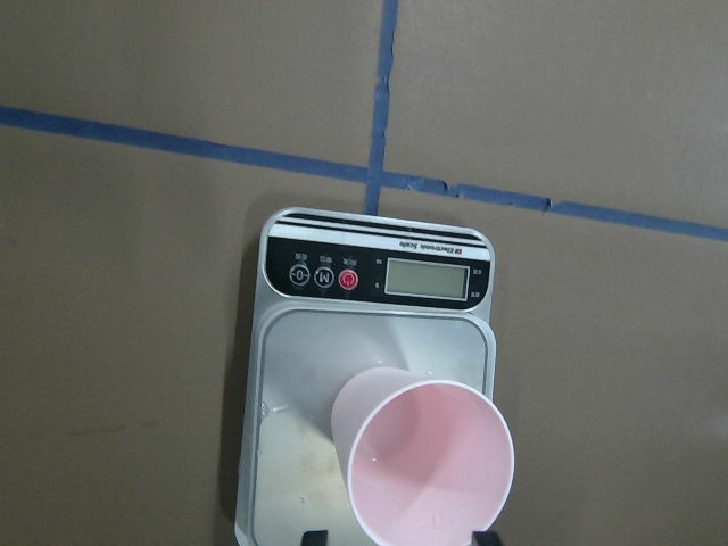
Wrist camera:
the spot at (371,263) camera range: 32.0 centimeters
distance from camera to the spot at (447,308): 33.4 centimeters
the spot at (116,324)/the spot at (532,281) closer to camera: the spot at (116,324)
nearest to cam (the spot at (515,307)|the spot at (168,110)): the spot at (168,110)
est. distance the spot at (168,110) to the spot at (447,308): 20.5 centimeters
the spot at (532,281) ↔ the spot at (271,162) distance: 19.5 centimeters
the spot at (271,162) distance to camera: 32.3 centimeters
